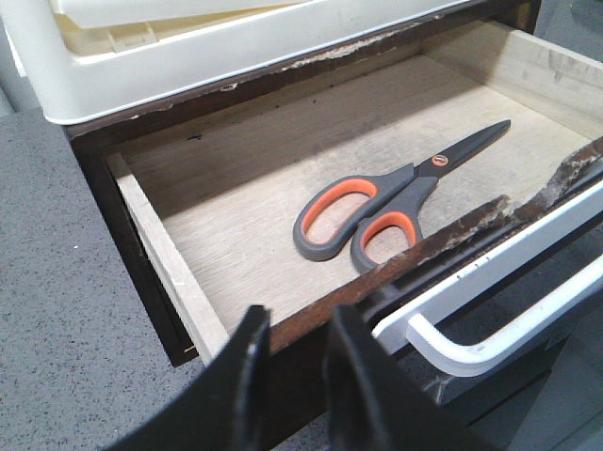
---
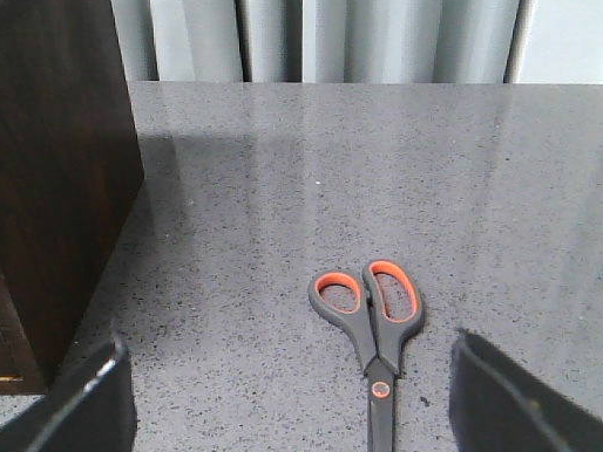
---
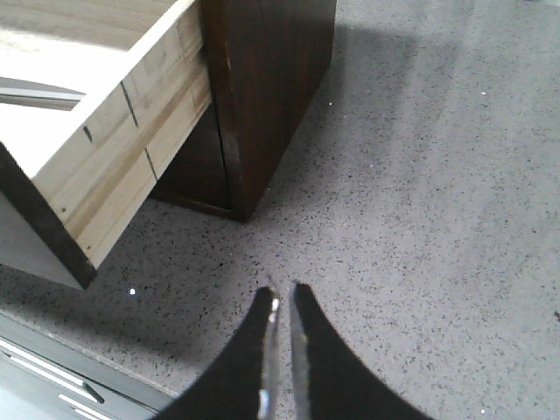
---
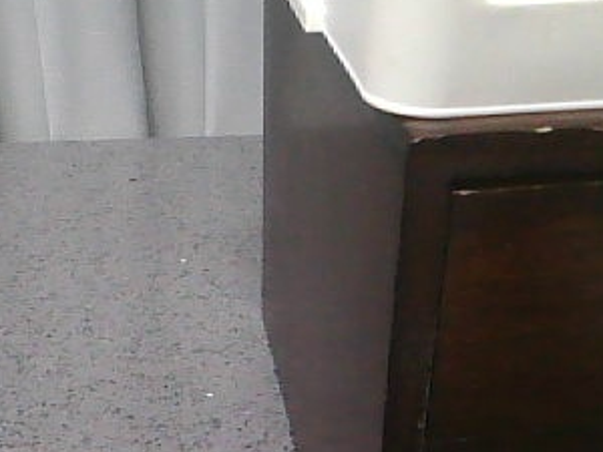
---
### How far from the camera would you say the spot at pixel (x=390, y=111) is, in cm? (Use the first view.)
38.5 cm

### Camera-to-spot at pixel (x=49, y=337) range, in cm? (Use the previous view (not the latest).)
28.1 cm

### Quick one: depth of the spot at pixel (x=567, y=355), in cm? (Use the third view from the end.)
36.6 cm

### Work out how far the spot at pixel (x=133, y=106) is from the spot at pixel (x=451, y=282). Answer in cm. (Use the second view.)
43.9 cm

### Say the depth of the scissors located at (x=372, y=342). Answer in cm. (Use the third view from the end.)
36.4 cm

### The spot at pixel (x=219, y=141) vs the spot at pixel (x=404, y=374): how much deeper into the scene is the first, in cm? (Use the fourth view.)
49.3 cm

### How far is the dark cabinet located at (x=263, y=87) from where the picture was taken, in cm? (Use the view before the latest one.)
29.3 cm

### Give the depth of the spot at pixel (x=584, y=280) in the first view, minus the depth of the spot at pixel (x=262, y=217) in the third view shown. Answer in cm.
-14.1 cm

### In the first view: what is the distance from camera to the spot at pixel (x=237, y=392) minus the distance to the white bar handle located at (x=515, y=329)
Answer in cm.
-11.3 cm

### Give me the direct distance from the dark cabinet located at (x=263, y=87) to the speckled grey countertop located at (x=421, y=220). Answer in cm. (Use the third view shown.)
16.0 cm

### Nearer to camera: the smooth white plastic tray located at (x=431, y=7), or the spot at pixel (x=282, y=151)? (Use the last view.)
the smooth white plastic tray located at (x=431, y=7)

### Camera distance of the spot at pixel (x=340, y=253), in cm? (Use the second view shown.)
45.1 cm

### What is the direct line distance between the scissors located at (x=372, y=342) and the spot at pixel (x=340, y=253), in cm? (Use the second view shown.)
10.3 cm

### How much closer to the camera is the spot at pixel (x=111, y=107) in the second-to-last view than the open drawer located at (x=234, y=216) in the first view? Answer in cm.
12.8 cm

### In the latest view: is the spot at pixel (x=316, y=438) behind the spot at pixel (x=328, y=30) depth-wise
yes

